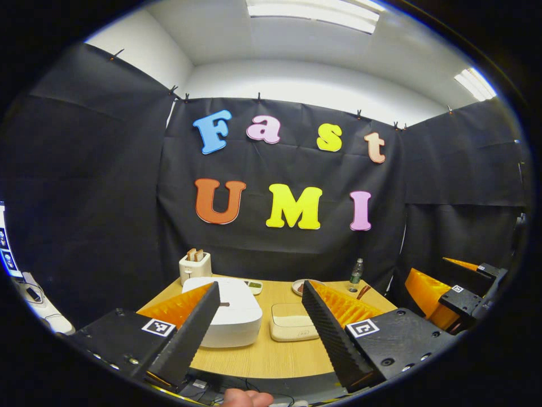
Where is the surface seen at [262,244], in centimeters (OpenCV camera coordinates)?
(-5.2, 27.7, 104.6)

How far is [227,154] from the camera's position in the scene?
1.062 meters

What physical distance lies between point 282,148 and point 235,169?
32.3 centimetres

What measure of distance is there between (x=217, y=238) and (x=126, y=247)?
1.837 ft

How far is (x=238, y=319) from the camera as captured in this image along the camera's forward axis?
36.1 centimetres

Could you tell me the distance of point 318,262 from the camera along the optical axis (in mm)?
1051

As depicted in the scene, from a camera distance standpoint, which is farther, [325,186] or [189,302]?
[325,186]

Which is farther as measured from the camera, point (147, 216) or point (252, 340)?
point (147, 216)

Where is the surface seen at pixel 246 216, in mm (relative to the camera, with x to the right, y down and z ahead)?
(-145, 86, 1057)

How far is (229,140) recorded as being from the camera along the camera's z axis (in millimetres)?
1058

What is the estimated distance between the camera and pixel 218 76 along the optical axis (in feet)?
3.497

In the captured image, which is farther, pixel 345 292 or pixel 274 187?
pixel 274 187

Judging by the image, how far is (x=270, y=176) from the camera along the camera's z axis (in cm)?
107.3

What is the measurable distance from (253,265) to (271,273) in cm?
12.5

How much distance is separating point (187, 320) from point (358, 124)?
1.371m

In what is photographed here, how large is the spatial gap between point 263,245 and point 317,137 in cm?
84.1

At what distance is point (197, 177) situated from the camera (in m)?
1.040

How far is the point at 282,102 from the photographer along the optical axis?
1.057 meters

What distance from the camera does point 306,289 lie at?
0.129 metres

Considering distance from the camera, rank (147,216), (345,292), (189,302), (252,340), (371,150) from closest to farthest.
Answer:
(189,302)
(252,340)
(345,292)
(147,216)
(371,150)

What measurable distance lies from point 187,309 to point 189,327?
0.068ft

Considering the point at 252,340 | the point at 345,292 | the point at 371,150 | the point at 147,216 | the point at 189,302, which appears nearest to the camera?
the point at 189,302

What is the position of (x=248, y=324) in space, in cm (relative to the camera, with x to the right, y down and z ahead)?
(-5.5, 35.1, 36.1)
